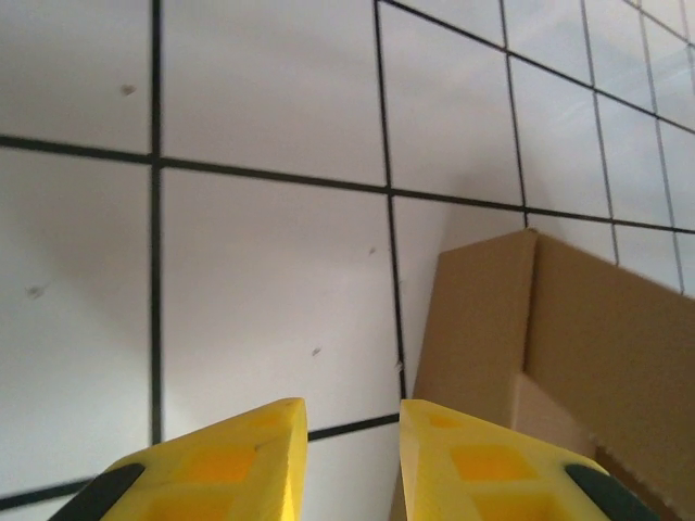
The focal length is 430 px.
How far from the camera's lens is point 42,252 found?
12.5 cm

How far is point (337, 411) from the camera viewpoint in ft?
0.55

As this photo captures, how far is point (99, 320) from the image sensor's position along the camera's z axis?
0.13 metres

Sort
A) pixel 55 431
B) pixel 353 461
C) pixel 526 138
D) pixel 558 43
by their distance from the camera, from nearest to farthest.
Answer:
pixel 55 431
pixel 353 461
pixel 526 138
pixel 558 43

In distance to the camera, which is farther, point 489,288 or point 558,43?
point 558,43

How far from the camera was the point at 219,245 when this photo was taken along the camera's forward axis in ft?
0.50

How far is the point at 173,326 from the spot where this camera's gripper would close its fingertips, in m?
0.08

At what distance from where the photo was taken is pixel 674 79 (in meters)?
0.40

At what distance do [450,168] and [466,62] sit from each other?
6.8 centimetres

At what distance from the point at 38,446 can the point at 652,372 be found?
0.17 meters

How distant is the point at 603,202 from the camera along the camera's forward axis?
30.1 centimetres

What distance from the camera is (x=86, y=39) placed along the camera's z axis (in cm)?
13.9

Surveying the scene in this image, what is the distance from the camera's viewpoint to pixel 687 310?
0.12 metres

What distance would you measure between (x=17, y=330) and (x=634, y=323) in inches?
7.02

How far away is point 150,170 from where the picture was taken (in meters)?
0.14

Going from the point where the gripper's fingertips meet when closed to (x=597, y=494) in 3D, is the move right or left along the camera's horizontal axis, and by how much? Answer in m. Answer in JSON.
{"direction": "right", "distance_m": 0.032}

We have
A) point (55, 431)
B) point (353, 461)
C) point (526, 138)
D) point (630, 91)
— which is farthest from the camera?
point (630, 91)

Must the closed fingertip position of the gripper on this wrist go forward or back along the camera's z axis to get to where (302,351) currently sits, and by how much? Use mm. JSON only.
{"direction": "forward", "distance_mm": 71}

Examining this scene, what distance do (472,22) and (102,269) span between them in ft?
0.78

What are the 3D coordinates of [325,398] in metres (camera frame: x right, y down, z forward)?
(-0.008, 0.053, 0.167)

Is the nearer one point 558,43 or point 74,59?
point 74,59

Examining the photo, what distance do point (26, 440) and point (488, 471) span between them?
12.2 centimetres

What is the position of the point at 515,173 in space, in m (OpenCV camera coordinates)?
(0.099, -0.053, 0.251)

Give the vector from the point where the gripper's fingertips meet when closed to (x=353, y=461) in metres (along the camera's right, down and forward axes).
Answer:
(0.002, 0.045, 0.076)

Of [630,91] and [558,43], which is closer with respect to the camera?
[558,43]

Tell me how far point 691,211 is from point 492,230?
0.28m

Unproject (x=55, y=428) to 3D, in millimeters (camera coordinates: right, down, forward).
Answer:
(-82, 47, 121)
